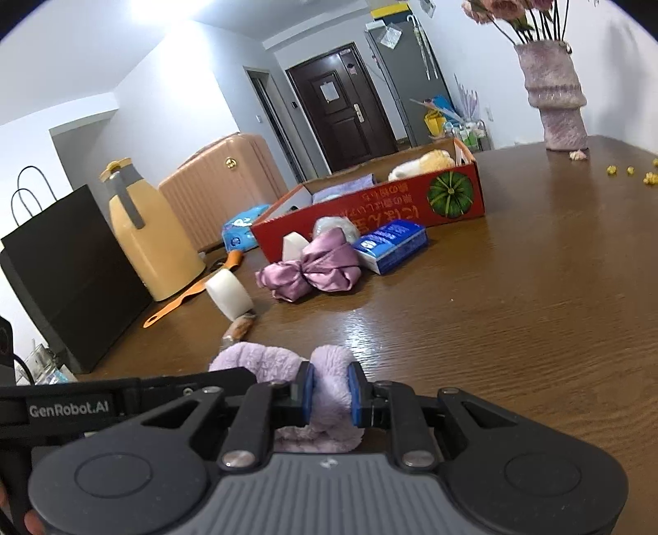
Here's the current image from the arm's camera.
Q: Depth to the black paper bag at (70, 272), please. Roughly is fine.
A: 44 cm
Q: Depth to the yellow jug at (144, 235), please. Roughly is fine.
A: 51 cm
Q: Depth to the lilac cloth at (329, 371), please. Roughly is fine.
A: 13 cm
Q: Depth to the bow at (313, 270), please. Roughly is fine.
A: 32 cm
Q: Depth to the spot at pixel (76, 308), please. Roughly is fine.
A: 44 cm
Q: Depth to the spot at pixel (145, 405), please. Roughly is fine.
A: 15 cm
